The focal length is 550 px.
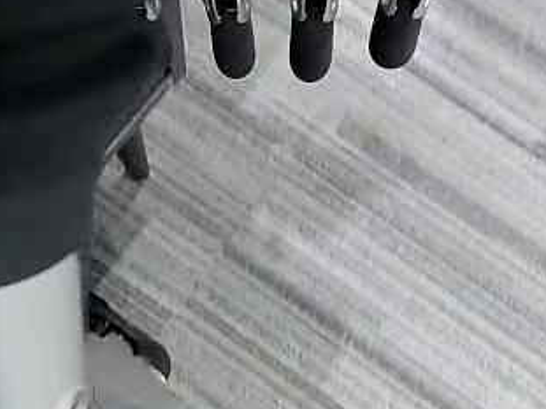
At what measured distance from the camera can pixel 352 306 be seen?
0.61 metres

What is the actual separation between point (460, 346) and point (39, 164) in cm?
61.7

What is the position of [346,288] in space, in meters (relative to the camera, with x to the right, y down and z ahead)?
(0.082, 0.094, 0.616)

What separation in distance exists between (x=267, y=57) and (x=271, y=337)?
0.34 meters

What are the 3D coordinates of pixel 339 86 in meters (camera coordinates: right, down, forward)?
(0.083, -0.146, 0.681)

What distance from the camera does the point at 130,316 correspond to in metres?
0.58

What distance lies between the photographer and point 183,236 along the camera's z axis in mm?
613

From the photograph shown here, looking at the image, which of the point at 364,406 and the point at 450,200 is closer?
the point at 364,406

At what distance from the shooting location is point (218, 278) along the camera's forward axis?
60.6 cm

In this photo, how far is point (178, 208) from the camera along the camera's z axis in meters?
0.62

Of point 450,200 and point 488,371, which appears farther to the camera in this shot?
point 450,200

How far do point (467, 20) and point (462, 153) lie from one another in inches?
7.41

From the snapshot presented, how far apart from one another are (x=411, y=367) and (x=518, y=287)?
161 mm

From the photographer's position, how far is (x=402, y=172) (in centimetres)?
66.1

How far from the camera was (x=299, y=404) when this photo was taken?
1.902ft

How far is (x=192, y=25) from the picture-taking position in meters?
0.68

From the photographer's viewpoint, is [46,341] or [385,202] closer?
[46,341]
